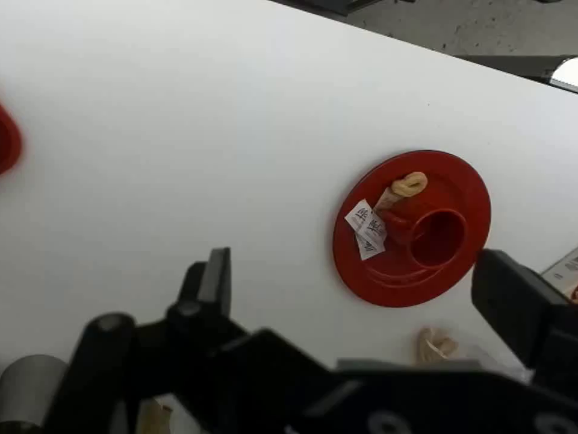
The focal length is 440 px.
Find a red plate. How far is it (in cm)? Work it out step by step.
Pixel: (388, 282)
Edge pixels: (351, 289), (472, 167)
Size in the image = sqrt((472 - 351)^2 + (289 - 167)^2) = 172 px
True size: about 25.9 cm
Depth = focal length * true size / size in the image = 440 * 25.9 / 172 = 66.3 cm
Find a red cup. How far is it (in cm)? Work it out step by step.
Pixel: (425, 226)
Edge pixels: (400, 200), (454, 256)
Size in the image = sqrt((454 - 400)^2 + (256 - 200)^2) = 78 px
True size: about 12.3 cm
Depth = focal length * true size / size in the image = 440 * 12.3 / 78 = 69.4 cm
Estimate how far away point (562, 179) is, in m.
0.70
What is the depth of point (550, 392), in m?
0.08
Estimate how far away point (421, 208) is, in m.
0.65
